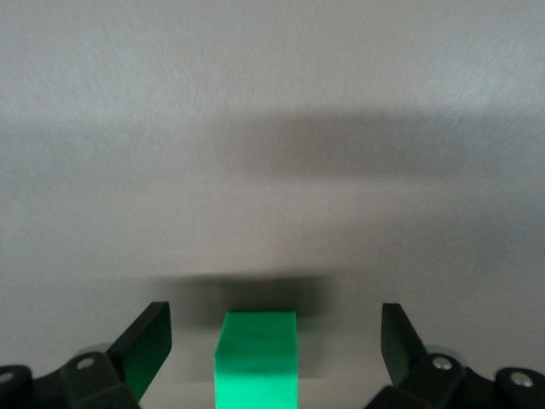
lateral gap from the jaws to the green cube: 0.3 inches left
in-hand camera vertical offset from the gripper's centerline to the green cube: 0.1 inches down
